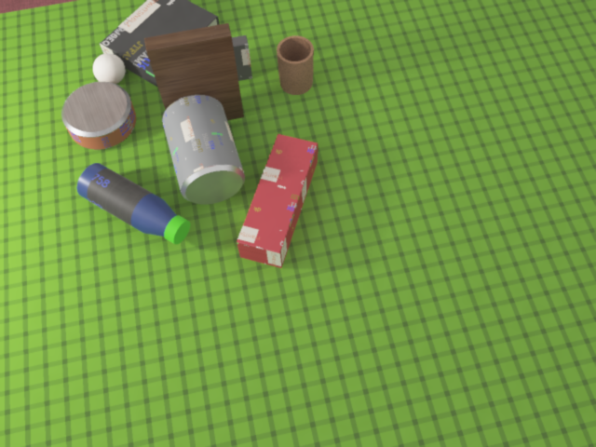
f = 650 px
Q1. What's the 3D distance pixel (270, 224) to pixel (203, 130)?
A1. Approx. 13.1 centimetres.

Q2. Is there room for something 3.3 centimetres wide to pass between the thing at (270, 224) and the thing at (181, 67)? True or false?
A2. True.

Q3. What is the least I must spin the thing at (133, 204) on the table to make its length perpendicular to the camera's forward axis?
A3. Approx. 32 degrees.

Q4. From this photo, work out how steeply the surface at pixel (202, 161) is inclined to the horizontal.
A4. Approx. 8 degrees.

